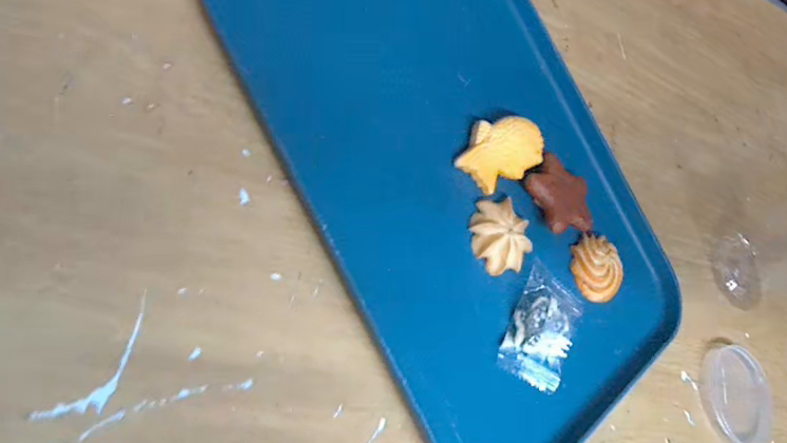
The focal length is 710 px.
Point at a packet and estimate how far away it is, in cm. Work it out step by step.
Position in the image: (538, 341)
Opposite edges: (524, 381), (558, 285)
Apparent size = √((558 − 524)² + (381 − 285)²) = 102 px
Physical size ≈ 5.5 cm
Distance = focal length × physical size / apparent size = 710 × 5.5 / 102 = 38.3 cm
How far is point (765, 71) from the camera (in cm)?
70.0
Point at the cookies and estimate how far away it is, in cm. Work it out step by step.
Position in the image: (559, 196)
Opposite edges: (541, 160), (582, 234)
Apparent size = √((582 − 541)² + (234 − 160)²) = 85 px
Physical size ≈ 4.9 cm
Distance = focal length × physical size / apparent size = 710 × 4.9 / 85 = 40.9 cm
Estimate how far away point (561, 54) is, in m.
0.518
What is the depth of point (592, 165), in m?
0.489
